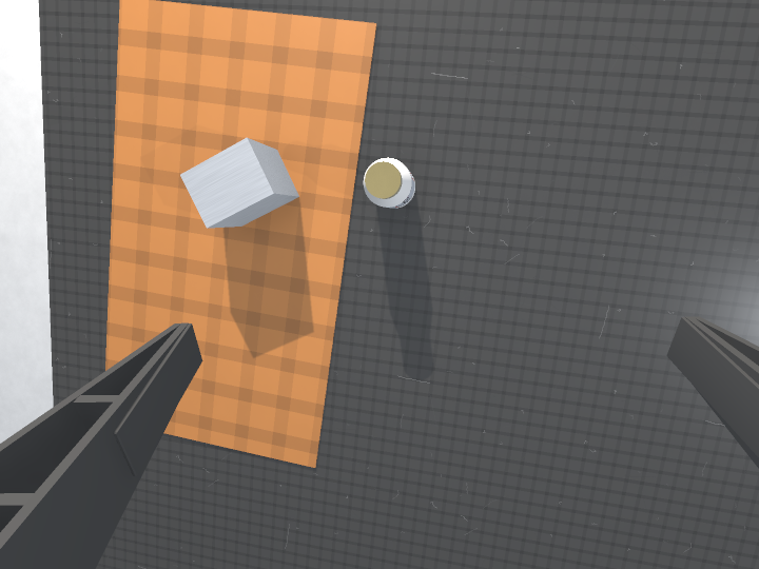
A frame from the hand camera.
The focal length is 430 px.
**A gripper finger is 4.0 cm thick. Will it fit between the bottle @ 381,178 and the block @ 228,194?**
Yes.

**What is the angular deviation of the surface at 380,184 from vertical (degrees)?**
90°.

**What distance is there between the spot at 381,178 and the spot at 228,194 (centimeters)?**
14.5 cm.

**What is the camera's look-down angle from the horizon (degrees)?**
78°.

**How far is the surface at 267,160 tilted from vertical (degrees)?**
0°.

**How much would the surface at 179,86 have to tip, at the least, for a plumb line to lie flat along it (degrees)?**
90°.

